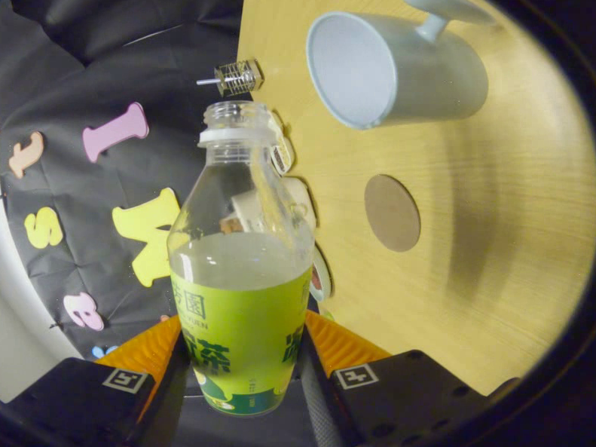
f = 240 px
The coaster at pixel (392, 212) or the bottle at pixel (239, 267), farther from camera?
coaster
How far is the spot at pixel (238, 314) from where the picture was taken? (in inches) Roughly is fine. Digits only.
3
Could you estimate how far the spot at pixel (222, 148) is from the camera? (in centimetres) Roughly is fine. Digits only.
9
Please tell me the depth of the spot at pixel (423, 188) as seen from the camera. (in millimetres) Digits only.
253
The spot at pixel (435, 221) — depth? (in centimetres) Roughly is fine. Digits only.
25
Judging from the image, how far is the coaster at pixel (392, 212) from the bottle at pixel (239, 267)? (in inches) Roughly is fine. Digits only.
12
